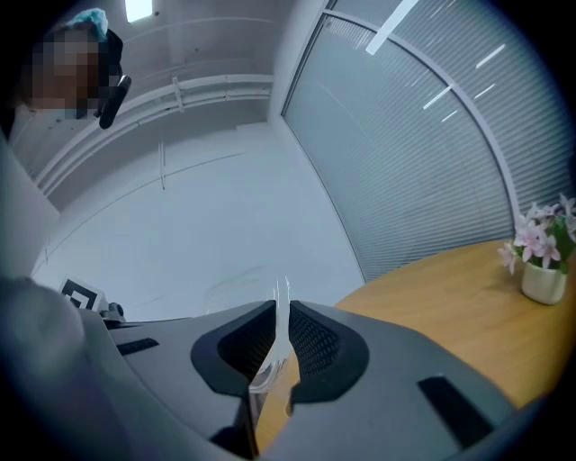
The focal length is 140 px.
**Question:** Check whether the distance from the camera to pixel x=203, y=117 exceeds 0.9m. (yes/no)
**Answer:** Yes

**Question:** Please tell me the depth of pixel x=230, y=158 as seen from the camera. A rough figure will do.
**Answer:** Around 1.17m

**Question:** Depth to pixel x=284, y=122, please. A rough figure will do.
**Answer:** Around 1.16m

